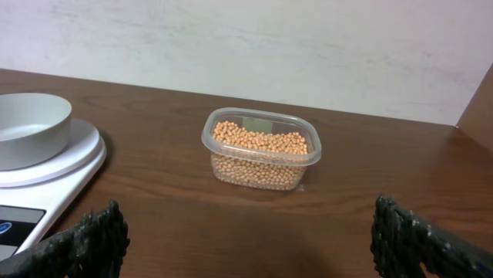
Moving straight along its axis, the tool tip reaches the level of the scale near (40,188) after 154 mm.
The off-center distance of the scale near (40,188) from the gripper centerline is 228 mm to the left.
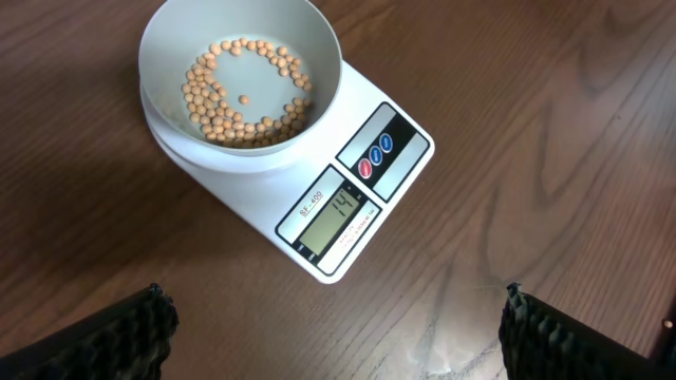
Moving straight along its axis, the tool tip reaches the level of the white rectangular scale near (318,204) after 159 mm.
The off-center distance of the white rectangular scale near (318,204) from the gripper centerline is 17 mm to the left.
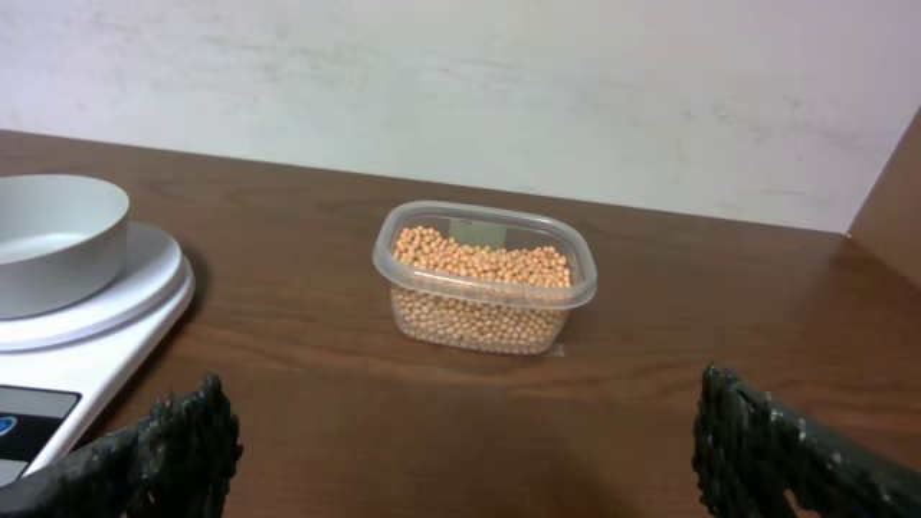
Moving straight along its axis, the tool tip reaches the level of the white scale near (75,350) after 156 mm.
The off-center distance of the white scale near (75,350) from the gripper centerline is 230 mm to the left.
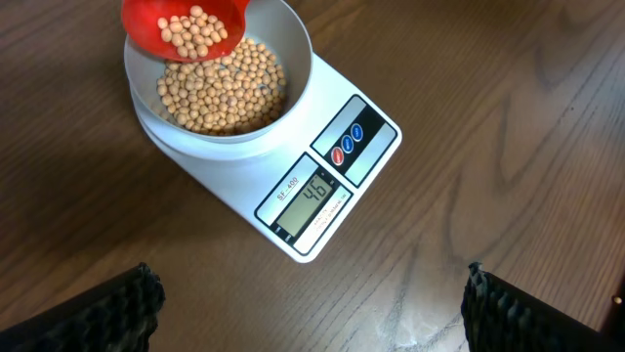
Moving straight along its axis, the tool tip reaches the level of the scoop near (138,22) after 137 mm.
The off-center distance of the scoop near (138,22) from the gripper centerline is 105 mm to the left.
